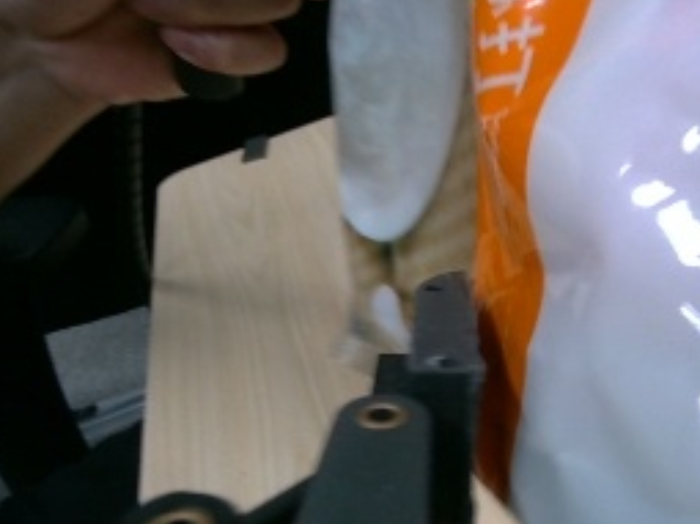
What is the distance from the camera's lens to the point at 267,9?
0.668 ft

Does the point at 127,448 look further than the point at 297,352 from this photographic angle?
Yes

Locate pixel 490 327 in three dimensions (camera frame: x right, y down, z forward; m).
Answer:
(0.021, 0.010, 0.088)

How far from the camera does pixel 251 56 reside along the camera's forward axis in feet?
0.696

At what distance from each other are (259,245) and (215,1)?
0.219 metres

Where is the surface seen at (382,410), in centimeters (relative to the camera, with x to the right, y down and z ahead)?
(0.4, 1.8, 7.3)

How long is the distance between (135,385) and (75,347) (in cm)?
28.2

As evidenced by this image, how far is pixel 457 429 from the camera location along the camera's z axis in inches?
3.00

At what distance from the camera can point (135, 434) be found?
404 mm

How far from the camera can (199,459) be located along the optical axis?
0.894 ft

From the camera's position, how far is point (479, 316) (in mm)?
91

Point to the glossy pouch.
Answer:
(660, 264)

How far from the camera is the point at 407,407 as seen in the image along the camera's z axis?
72mm

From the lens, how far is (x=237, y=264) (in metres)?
0.396

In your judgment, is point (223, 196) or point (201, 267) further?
point (223, 196)

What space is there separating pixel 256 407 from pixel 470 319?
215mm

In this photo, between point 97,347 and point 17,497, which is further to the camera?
point 97,347
